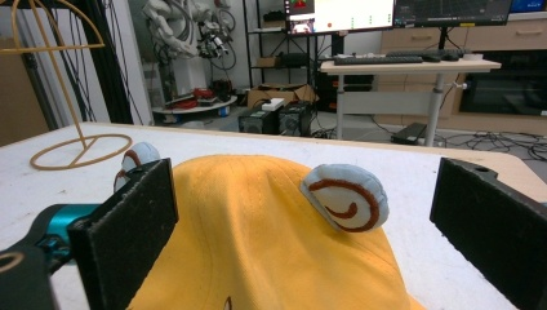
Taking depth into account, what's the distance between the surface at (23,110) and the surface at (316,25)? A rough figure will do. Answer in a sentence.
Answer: The distance from the surface at (23,110) to the surface at (316,25) is 6 feet.
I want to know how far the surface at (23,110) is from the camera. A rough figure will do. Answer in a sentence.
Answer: The estimated depth of the surface at (23,110) from the camera is 5 feet.
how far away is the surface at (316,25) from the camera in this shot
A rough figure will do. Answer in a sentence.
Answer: Seen from the camera, the surface at (316,25) lies at a depth of 5 feet.
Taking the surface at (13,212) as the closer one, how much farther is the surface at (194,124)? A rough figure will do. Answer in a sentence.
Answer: The front-to-back separation from the surface at (13,212) back to the surface at (194,124) is 8 feet.
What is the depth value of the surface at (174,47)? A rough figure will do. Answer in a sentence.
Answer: From where the picture was taken, the surface at (174,47) is about 9 feet away.
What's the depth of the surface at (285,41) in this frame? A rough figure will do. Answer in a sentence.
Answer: From the viewpoint of this photo, the surface at (285,41) is 11 feet away.
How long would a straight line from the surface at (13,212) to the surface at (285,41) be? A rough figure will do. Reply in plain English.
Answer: Straight-line distance, the surface at (13,212) to the surface at (285,41): 11 feet.
